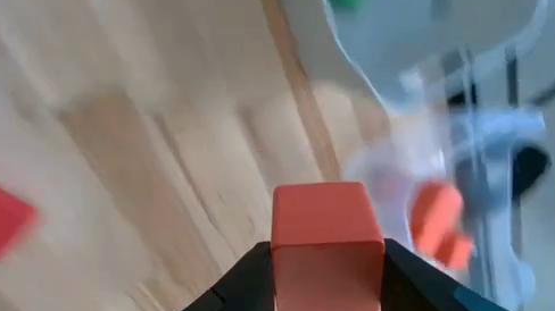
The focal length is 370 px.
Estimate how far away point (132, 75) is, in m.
0.21
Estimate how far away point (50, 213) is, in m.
0.21
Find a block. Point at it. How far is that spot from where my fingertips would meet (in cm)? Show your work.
Where the fingertips would meet: pixel (324, 256), depth ~ 10.9 cm
Block: pixel (328, 243), depth ~ 9.3 cm
Ahead = object depth - fingertip depth = 9.3 - 10.9 = -1.6 cm
Right of the fingertips ~ 0.0 cm
Down from the fingertips ~ -0.6 cm
Total distance = sqrt(ahead**2 + right**2 + down**2) = sqrt((-1.6)**2 + 0.0**2 + (-0.6)**2) = 1.7 cm
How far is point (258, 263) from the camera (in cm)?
8.9
